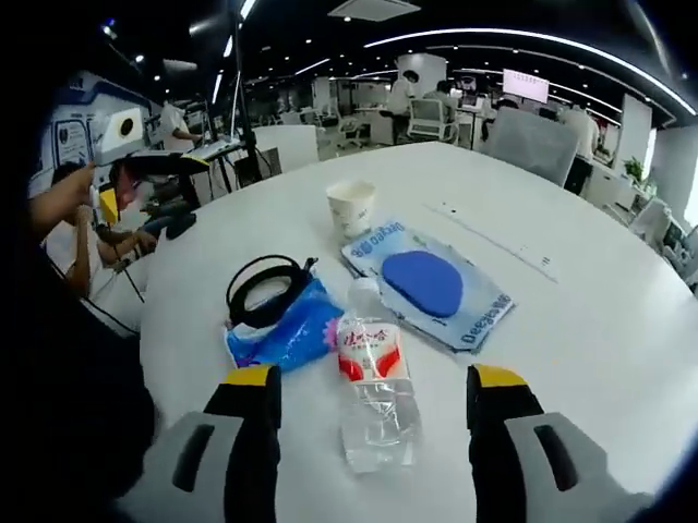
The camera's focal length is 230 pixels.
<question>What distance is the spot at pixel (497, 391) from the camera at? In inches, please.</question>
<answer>Estimated at 3.0 inches.</answer>
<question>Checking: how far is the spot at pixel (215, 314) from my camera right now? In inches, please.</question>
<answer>Roughly 10.1 inches from the viewpoint.</answer>
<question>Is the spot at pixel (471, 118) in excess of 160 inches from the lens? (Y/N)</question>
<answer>N</answer>
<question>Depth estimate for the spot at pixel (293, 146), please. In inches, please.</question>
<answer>About 73.2 inches.</answer>
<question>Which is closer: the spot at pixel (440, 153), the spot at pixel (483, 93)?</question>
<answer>the spot at pixel (440, 153)</answer>
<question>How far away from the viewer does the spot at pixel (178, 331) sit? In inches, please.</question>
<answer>Close to 9.1 inches.</answer>
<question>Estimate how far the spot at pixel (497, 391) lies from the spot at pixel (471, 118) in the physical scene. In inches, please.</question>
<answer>Estimated: 142.6 inches.</answer>
